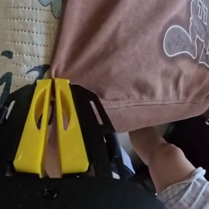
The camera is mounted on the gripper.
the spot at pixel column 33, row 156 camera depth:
6 centimetres
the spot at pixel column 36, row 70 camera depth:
14 centimetres
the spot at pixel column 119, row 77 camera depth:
19 centimetres
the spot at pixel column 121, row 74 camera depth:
19 centimetres
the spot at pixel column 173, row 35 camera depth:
21 centimetres
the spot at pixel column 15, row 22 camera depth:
12 centimetres
